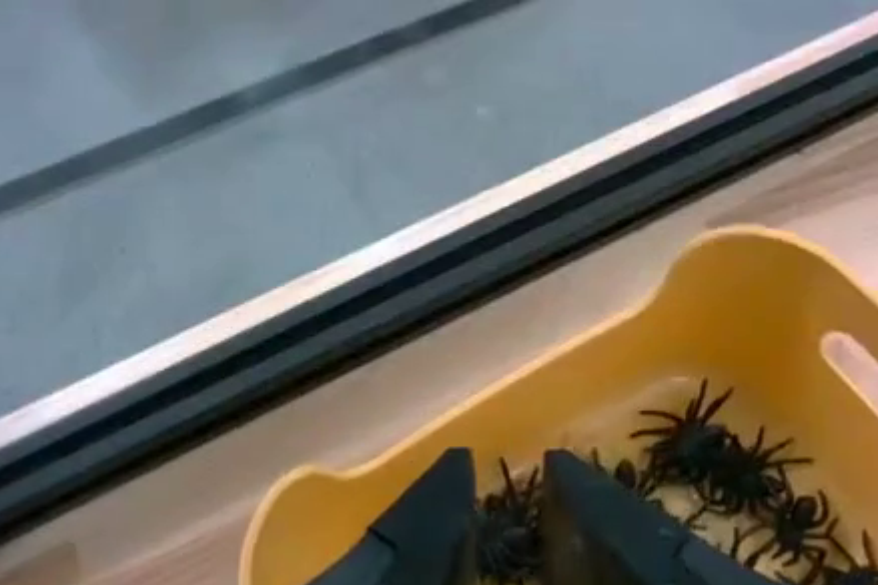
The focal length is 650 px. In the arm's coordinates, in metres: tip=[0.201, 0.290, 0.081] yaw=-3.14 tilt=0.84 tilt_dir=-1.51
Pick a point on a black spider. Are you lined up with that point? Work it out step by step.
Black spider: at (506, 553)
Where the gripper would land if lowered straight down: (507, 563)
Error right in the picture: about 0.000 m
Error up in the picture: about 0.003 m
Picture right, in the arm's axes = (cos(yaw), sin(yaw)) = (cos(-3.14), sin(-3.14)) = (-1.000, -0.002)
Picture up, in the arm's axes = (-sin(yaw), cos(yaw)) = (0.002, -1.000)
Move = error right * picture right + error up * picture up = 0.000 * (-1.000, -0.002) + 0.003 * (0.002, -1.000) = (0.000, -0.003) m
Goal = tip + move = (0.201, 0.290) + (0.000, -0.003) = (0.201, 0.287) m
Length of the move = sqrt(0.000^2 + (-0.003)^2) = 0.003 m
Lined up (within 0.02 m)? 0.003 < 0.02, so yes
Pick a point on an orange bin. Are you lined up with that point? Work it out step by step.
Orange bin: at (766, 299)
Where the gripper would land if lowered straight down: (507, 563)
Error right in the picture: about 0.068 m
Error up in the picture: about 0.059 m
Picture right, in the arm's axes = (cos(yaw), sin(yaw)) = (cos(-3.14), sin(-3.14)) = (-1.000, -0.002)
Picture up, in the arm's axes = (-sin(yaw), cos(yaw)) = (0.002, -1.000)
Move = error right * picture right + error up * picture up = 0.068 * (-1.000, -0.002) + 0.059 * (0.002, -1.000) = (-0.068, -0.059) m
Goal = tip + move = (0.201, 0.290) + (-0.068, -0.059) = (0.133, 0.231) m
Length of the move = sqrt((-0.068)^2 + (-0.059)^2) = 0.090 m
Lined up (within 0.02 m)? 0.090 >= 0.02, so no
